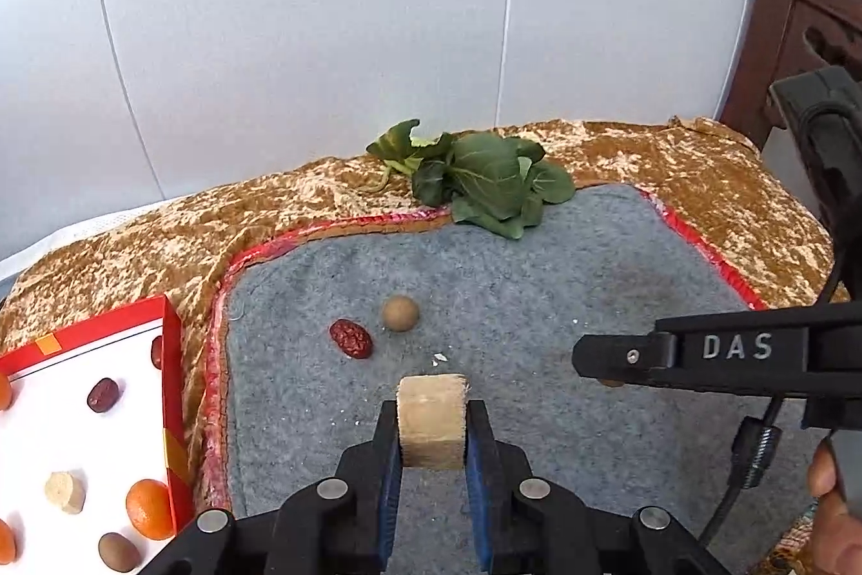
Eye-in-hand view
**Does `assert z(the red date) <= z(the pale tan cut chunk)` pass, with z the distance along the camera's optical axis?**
No

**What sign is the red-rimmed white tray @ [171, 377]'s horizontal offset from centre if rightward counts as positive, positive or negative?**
Negative

